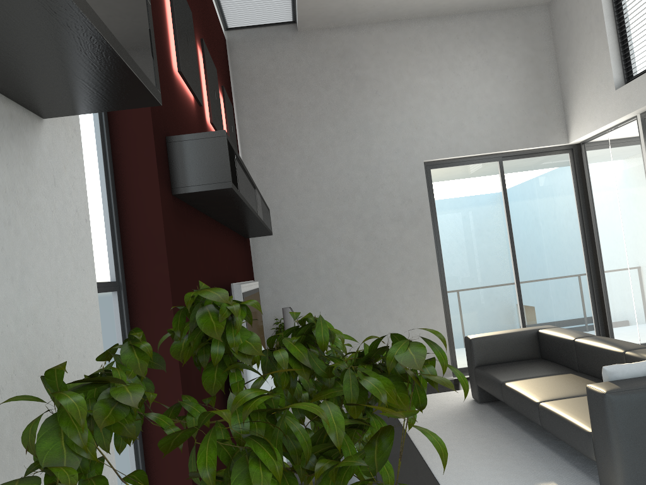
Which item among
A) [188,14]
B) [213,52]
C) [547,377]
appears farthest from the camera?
[213,52]

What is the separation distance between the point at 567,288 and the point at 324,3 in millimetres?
4550

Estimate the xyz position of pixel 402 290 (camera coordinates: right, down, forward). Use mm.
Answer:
(977, 583, 6851)

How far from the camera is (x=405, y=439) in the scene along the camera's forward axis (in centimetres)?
475

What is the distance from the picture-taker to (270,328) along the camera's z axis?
22.2 feet

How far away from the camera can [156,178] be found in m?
2.59

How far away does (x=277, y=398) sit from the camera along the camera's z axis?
2.26 feet

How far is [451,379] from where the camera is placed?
6.78 meters

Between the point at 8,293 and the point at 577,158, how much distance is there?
720cm

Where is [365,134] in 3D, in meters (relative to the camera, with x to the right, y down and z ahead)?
(0.53, -1.34, 6.94)

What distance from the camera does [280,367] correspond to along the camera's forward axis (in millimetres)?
958

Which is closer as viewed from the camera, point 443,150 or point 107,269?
point 107,269

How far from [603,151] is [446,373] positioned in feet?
10.5

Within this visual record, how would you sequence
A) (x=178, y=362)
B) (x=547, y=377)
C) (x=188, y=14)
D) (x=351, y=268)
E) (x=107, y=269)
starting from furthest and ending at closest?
(x=351, y=268) → (x=547, y=377) → (x=188, y=14) → (x=178, y=362) → (x=107, y=269)

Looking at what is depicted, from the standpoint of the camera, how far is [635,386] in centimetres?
308

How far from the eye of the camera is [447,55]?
703 centimetres

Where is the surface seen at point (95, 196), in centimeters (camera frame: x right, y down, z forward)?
(-96, -19, 235)

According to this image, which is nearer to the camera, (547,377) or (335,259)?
(547,377)

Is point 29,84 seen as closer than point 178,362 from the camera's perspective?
Yes

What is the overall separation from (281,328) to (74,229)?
479 centimetres

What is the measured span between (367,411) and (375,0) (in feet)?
20.4

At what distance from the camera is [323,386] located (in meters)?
1.04

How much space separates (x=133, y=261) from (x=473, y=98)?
5.56 m
